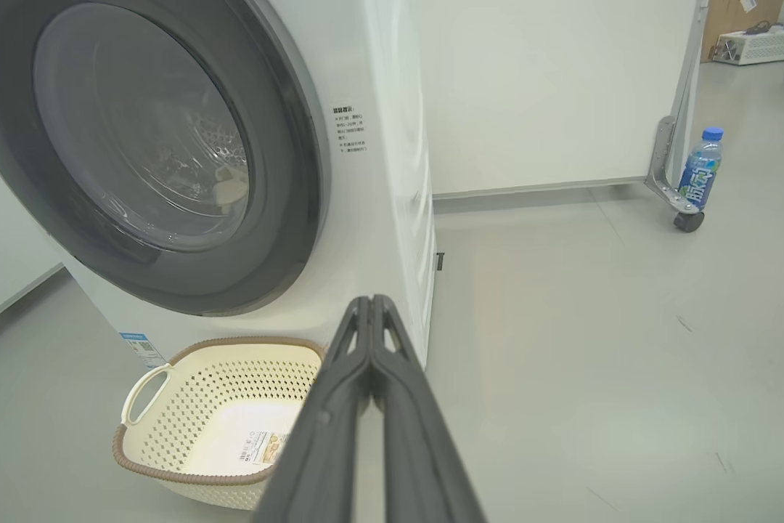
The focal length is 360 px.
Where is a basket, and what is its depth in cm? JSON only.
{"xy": [202, 442], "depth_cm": 60.2}
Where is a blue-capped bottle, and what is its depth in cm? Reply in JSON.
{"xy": [703, 164], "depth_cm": 84.9}
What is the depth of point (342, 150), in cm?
37.8
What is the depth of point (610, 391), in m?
0.551
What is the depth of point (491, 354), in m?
0.655
